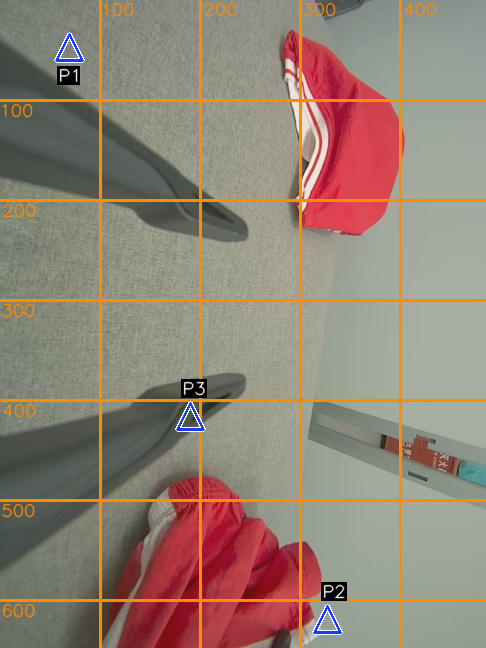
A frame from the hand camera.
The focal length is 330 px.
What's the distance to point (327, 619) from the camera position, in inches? 29.3
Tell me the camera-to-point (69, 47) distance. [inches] 6.2
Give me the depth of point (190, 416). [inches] 3.3
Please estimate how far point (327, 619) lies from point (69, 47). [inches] 40.3
